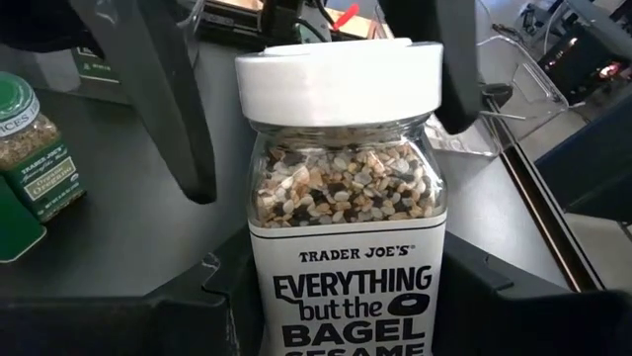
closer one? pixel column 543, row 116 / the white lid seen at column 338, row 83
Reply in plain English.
Between pixel column 543, row 116 and the white lid seen at column 338, row 83, the one more in the foreground is the white lid seen at column 338, row 83.
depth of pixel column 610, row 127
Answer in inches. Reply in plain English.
The distance from the camera to pixel column 610, row 127 is 46.9 inches.
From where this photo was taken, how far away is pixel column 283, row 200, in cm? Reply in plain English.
The estimated depth of pixel column 283, row 200 from the camera is 6.8 centimetres.
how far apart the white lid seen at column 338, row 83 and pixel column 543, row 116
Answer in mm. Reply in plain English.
Straight-line distance, the white lid seen at column 338, row 83 to pixel column 543, row 116: 460 millimetres.
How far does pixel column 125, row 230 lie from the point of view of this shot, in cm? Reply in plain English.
Seen from the camera, pixel column 125, row 230 lies at a depth of 26.4 centimetres.
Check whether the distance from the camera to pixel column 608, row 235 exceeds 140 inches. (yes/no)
no
